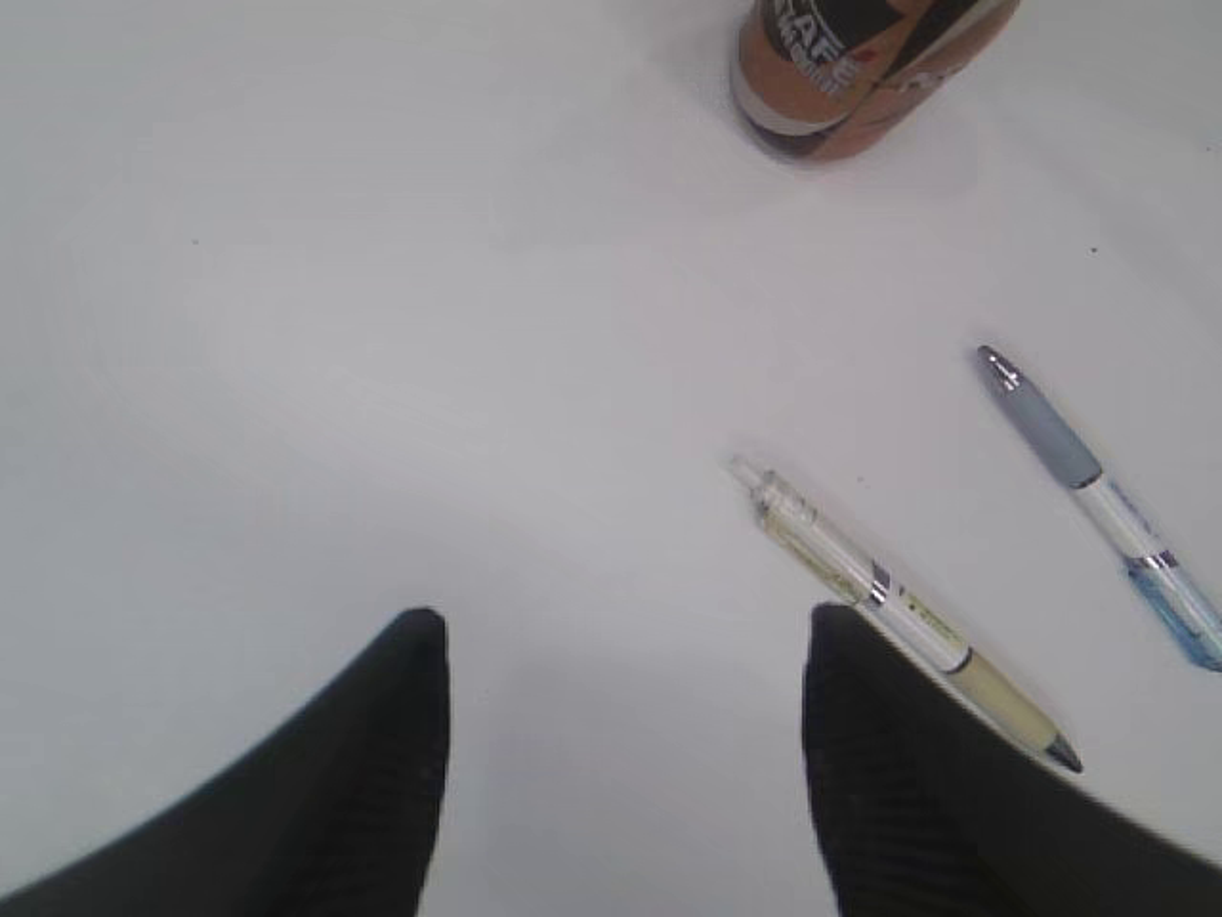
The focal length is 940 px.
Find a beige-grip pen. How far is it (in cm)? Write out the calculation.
Location: (787, 514)
Edge pixels: (732, 468), (1079, 771)
Apparent span = sqrt((1079 - 732)**2 + (771 - 468)**2) = 461 px
True span ~ 14.8 cm
Depth = focal length * true span / apparent span = 940 * 14.8 / 461 = 30.2 cm
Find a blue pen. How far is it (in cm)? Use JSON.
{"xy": [1165, 583], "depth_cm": 31.4}
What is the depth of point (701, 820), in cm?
29.0
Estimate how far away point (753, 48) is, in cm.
27.5
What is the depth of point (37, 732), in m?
0.261
